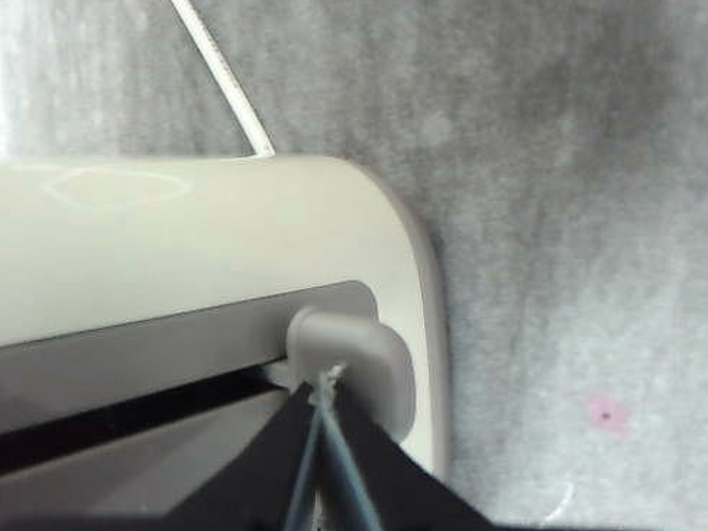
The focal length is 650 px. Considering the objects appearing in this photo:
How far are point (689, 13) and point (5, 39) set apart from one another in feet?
1.46

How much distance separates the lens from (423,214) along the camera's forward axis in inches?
8.27

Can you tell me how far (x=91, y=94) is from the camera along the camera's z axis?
36.6cm

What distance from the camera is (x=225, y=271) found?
0.454 ft

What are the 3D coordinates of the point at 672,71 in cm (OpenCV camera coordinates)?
(7.4, -4.5, 15.5)

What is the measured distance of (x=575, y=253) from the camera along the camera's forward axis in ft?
0.58

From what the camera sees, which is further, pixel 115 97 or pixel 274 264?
pixel 115 97

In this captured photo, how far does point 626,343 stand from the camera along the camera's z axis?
6.70 inches

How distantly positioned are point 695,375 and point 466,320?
0.07m

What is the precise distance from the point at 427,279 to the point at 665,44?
0.08 meters

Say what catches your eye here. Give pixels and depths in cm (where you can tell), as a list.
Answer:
- grey lever button (358, 350): 13.4 cm
- white cord (201, 39)

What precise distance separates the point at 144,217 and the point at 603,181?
11.3 centimetres

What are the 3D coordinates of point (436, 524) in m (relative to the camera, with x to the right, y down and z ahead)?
(0.010, 0.031, 0.079)

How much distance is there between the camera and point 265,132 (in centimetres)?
26.1

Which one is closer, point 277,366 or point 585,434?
point 277,366

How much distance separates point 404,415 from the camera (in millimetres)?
133

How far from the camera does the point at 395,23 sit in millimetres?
209

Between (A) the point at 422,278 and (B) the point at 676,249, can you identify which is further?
(A) the point at 422,278
